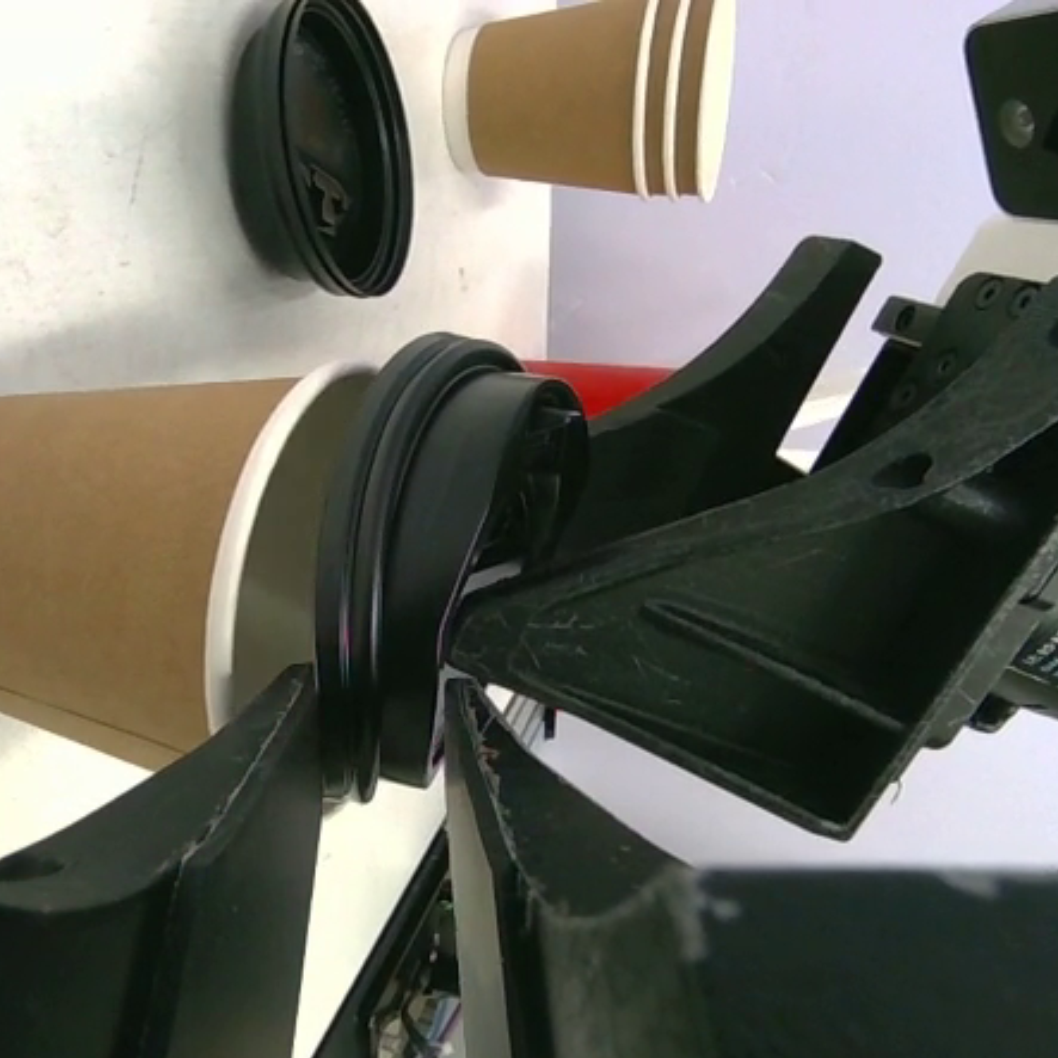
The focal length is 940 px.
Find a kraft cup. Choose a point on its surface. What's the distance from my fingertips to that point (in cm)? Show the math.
Where the fingertips would meet: pixel (383, 692), depth ~ 14.9 cm
Kraft cup: pixel (89, 562), depth ~ 14.9 cm
Forward = object depth - fingertip depth = 14.9 - 14.9 = 0.0 cm
Right of the fingertips ~ -4.7 cm
Down from the fingertips ~ -2.1 cm
Straight-line distance = sqrt(forward**2 + right**2 + down**2) = sqrt(0.0**2 + (-4.7)**2 + (-2.1)**2) = 5.1 cm
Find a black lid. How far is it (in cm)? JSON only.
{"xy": [333, 101], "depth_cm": 31.3}
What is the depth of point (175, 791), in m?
0.09
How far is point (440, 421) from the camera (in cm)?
14.5
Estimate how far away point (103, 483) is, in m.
0.15
